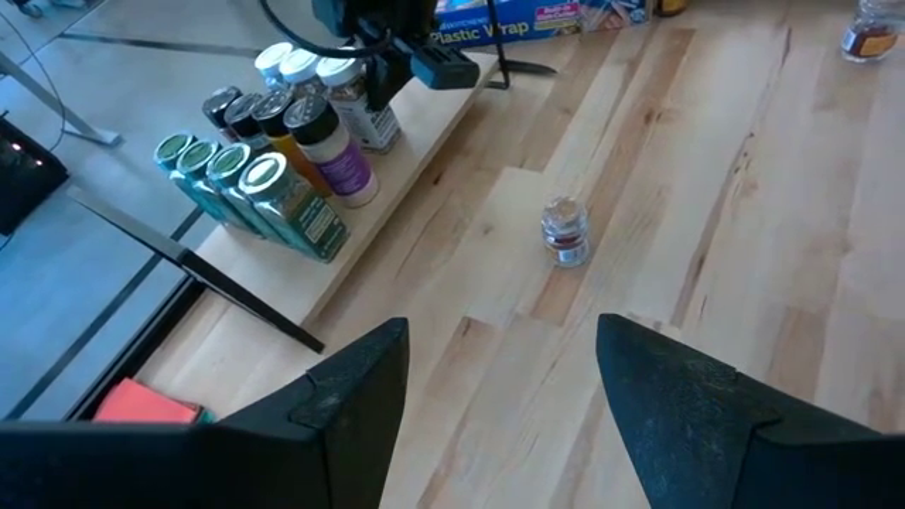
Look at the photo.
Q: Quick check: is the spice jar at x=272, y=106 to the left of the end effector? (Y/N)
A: Y.
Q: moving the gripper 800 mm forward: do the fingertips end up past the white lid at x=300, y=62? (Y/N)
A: Y.
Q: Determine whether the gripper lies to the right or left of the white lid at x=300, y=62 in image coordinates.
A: Right.
